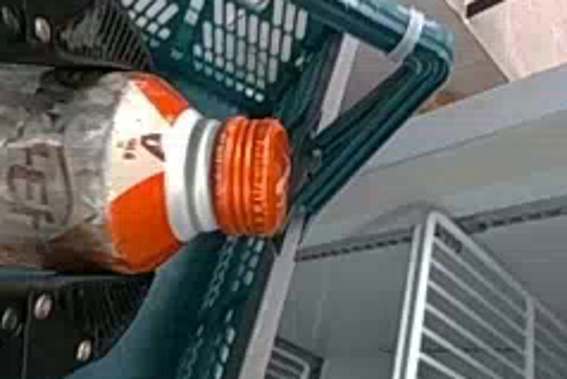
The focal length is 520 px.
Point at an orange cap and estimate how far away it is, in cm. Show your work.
Pixel: (253, 146)
Endpoints: (252, 120), (252, 234)
Size in pixels = 234 - 120 = 114 px
Actual size ≈ 3.7 cm
Distance = focal length · actual size / size in pixels = 520 · 3.7 / 114 = 16.9 cm
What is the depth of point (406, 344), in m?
0.332
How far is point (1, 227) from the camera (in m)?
0.157
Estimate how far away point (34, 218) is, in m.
0.156
